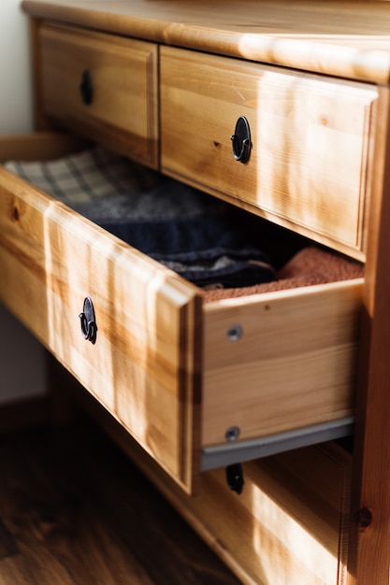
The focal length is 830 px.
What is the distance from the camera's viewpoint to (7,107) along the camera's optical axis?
1530 millimetres

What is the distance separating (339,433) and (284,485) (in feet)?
0.51

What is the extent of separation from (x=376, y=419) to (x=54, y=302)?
402 mm

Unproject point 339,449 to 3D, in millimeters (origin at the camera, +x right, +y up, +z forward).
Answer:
(153, -167, 879)

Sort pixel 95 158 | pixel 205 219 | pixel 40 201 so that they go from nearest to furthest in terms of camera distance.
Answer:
pixel 40 201, pixel 205 219, pixel 95 158

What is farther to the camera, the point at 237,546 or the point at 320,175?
the point at 237,546

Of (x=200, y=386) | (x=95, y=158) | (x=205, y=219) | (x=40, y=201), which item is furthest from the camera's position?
(x=95, y=158)

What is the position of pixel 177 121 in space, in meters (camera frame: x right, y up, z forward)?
(-0.02, 0.22, 1.08)

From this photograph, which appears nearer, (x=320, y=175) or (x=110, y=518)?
(x=320, y=175)

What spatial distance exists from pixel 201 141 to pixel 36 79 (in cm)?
61

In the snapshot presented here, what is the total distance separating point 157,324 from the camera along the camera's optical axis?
2.42 ft

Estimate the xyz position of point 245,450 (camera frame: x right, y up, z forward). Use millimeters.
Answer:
(47, -147, 768)

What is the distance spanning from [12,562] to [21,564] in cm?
1

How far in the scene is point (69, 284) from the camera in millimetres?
930

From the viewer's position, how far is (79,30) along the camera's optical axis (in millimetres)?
1326

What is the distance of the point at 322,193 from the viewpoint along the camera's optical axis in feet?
2.69

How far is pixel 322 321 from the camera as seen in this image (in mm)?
773

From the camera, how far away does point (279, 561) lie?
100 centimetres

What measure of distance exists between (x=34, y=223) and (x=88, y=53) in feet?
1.30

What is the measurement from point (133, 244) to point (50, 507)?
1.59 feet

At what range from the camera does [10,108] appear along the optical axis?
1.53 metres

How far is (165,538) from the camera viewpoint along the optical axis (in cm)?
124
